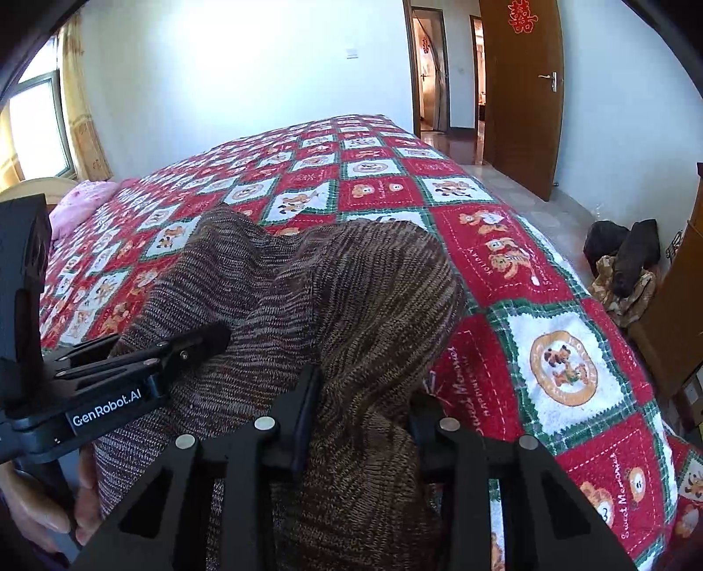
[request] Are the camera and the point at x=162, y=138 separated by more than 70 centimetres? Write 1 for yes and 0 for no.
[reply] 1
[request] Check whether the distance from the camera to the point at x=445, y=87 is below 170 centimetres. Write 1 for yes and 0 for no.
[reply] 0
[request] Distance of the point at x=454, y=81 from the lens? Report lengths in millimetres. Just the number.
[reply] 2559
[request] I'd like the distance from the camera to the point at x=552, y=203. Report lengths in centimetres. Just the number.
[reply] 147.8
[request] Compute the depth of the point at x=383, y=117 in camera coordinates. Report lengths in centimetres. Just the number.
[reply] 89.0
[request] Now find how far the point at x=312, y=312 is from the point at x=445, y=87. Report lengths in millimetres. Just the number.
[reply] 4030
